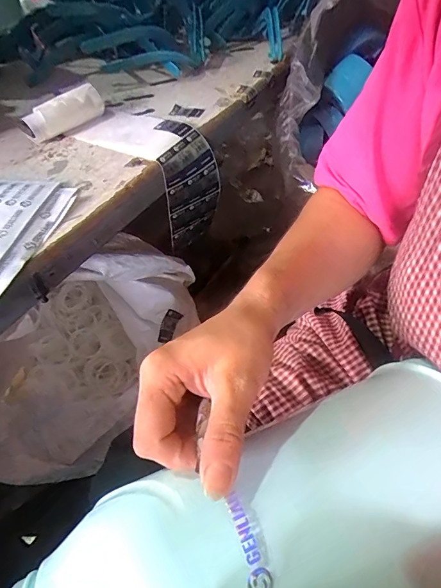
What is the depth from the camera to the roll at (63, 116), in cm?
57.8
